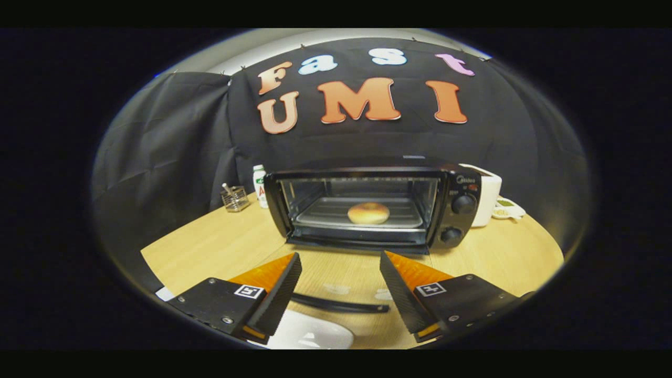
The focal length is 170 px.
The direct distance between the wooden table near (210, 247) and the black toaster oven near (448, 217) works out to 0.522m.
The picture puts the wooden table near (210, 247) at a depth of 0.328m.
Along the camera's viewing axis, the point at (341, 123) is 0.721m out.
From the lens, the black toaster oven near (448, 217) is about 0.219m away.
